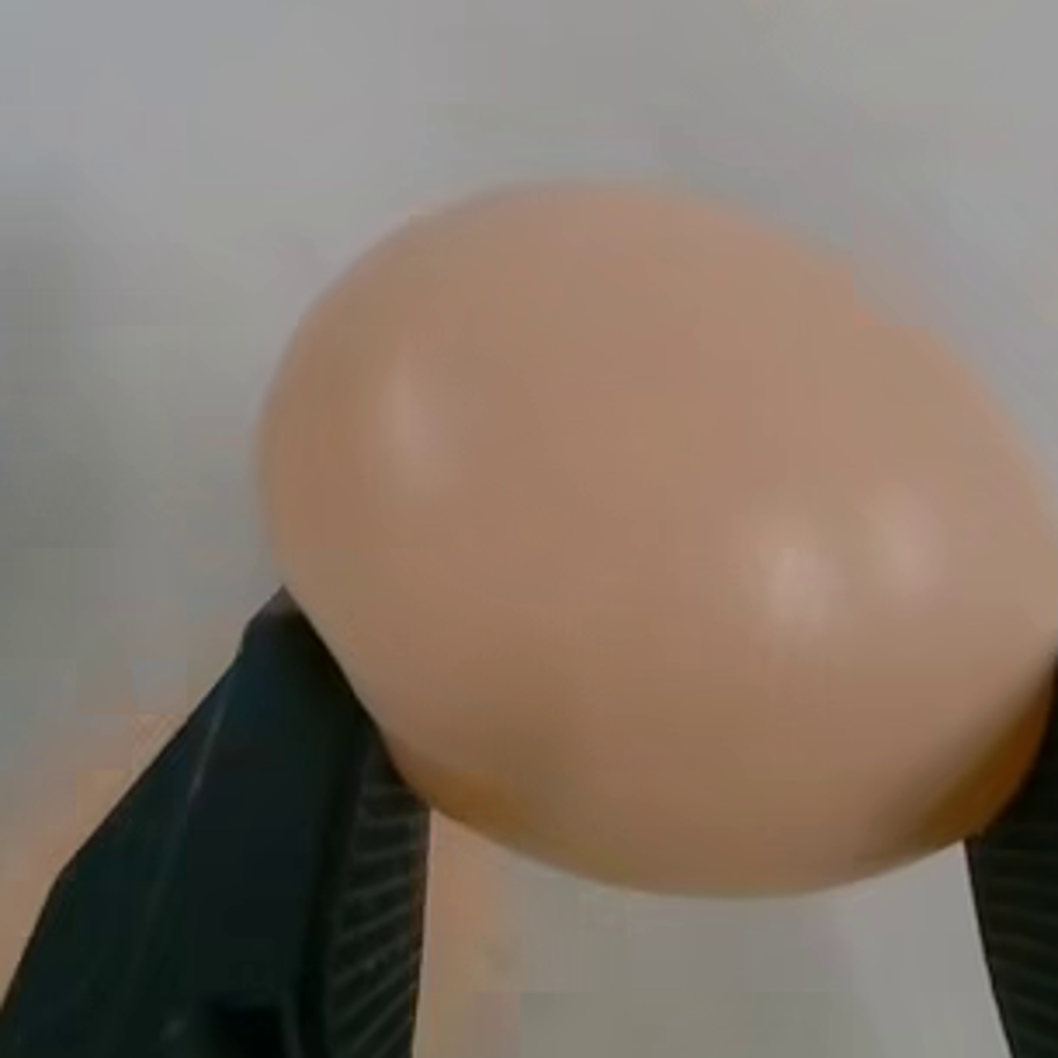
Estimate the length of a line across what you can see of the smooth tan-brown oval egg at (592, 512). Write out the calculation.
Physical size ≈ 4.6 cm
Edges: (287, 360), (1013, 723)
Size in pixels = √((1013 - 287)² + (723 - 360)²) = 812 px
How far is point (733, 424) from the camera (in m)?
0.071
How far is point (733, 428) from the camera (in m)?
0.071
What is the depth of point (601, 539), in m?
0.068
